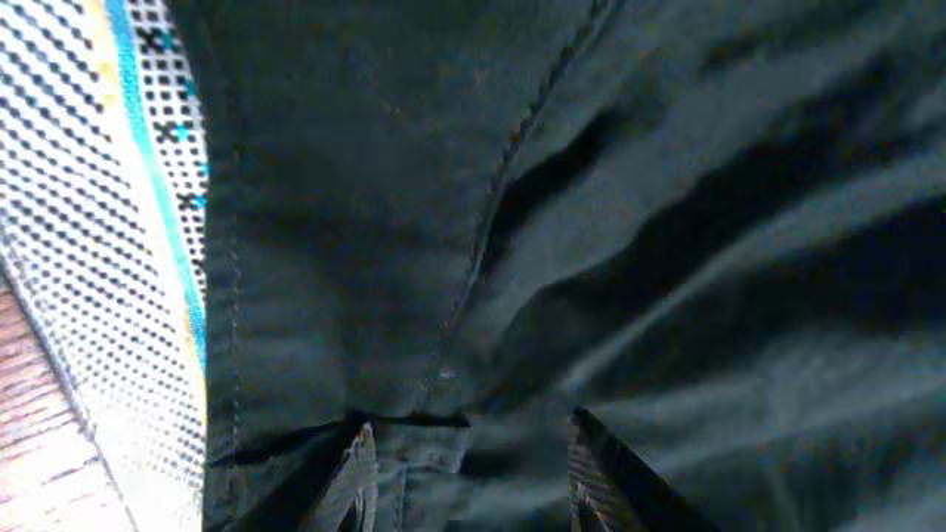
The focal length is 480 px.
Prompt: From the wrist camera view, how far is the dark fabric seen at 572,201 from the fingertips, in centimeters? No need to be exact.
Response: Around 5 centimeters.

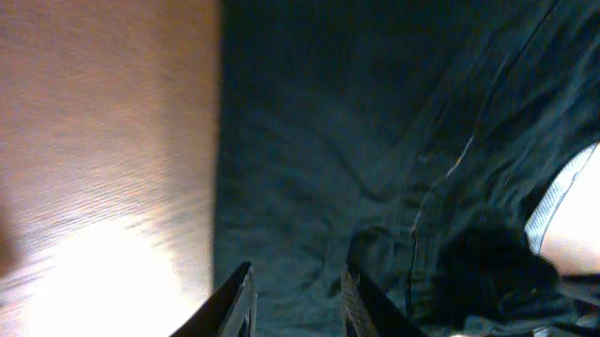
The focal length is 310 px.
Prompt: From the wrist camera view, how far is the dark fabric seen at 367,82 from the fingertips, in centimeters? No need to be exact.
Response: Around 12 centimeters.

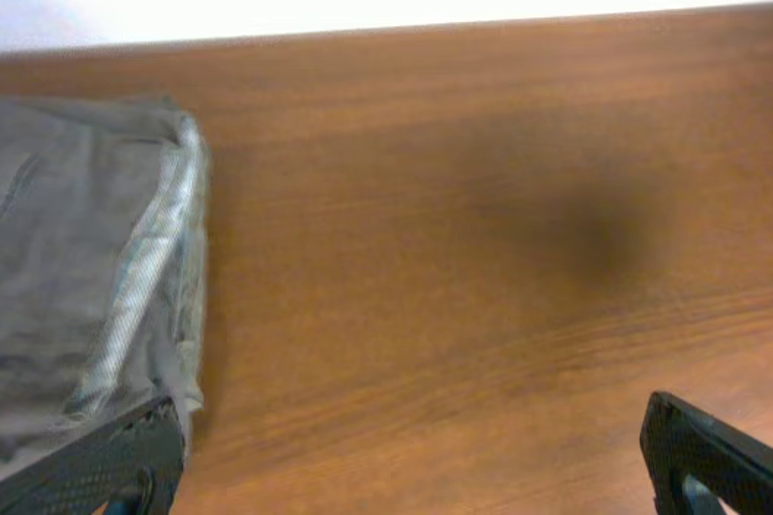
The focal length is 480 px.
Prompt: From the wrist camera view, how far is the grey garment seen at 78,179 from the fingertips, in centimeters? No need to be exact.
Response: Around 33 centimeters.

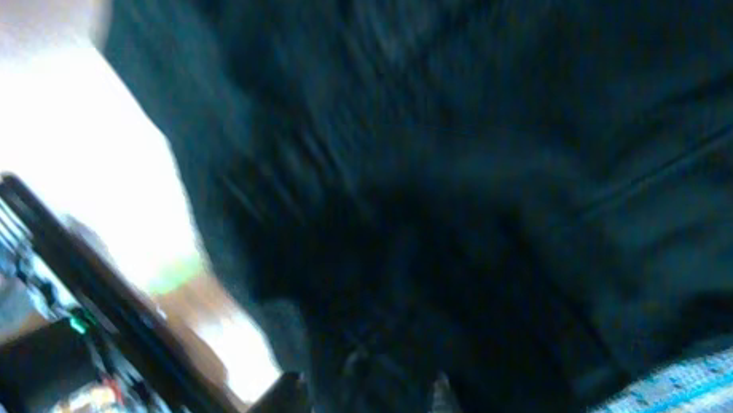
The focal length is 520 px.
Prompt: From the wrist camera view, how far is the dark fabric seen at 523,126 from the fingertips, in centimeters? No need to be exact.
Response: Around 9 centimeters.

